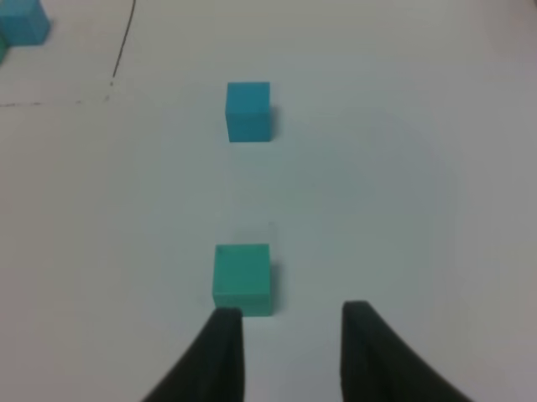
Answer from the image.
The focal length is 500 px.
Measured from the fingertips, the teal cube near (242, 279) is 23.5cm away.
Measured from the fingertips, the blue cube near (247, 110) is 35.3cm away.
